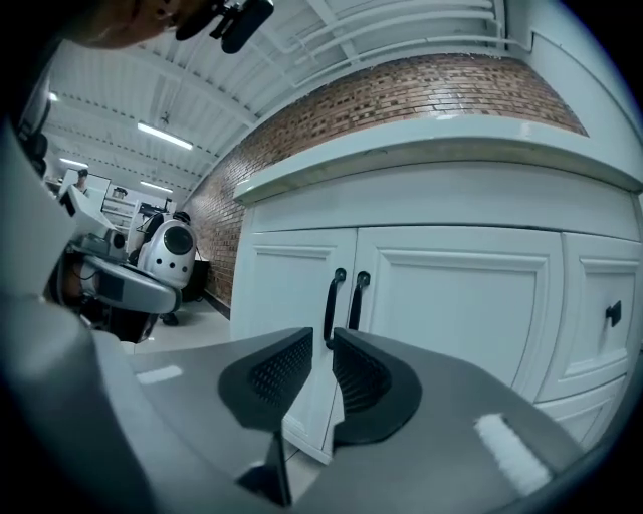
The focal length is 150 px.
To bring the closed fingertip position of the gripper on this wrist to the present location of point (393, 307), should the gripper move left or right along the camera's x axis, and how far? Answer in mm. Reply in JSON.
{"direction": "right", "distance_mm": 95}

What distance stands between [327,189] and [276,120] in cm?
198.6

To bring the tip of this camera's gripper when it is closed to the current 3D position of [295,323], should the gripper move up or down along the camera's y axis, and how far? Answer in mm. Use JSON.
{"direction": "down", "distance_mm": 67}

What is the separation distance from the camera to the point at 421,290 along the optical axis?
0.522ft

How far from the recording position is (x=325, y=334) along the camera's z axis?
19.9 centimetres

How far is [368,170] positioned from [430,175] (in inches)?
3.67

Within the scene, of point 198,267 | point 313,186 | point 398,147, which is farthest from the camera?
point 198,267

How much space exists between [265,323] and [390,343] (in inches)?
11.27

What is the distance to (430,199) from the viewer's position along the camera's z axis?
165 mm

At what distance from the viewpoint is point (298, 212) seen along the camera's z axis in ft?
0.940

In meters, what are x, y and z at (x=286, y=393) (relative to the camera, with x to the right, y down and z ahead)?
(-0.020, 0.077, 0.067)

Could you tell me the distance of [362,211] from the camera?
21.6cm

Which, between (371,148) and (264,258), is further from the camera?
(264,258)

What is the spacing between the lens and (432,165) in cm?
16.5

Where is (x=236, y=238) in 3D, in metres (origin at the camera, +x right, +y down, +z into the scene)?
(-0.880, -0.175, 1.429)

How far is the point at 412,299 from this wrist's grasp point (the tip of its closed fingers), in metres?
0.128

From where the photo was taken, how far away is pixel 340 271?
21.6cm

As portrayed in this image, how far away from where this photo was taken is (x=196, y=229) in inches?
105.86

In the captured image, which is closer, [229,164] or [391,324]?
[391,324]

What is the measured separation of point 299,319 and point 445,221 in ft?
0.855

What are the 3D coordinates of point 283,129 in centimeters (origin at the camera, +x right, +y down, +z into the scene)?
(-40.4, -131.8, 128.7)

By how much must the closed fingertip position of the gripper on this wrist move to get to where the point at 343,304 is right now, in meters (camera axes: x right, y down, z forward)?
(0.036, 0.017, 0.102)

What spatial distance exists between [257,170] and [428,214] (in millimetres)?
1713

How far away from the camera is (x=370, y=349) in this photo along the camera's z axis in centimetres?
7.2

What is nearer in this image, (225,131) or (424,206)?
(424,206)

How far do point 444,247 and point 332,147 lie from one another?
218 millimetres

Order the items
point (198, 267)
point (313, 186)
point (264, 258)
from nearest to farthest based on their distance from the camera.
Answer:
1. point (313, 186)
2. point (264, 258)
3. point (198, 267)
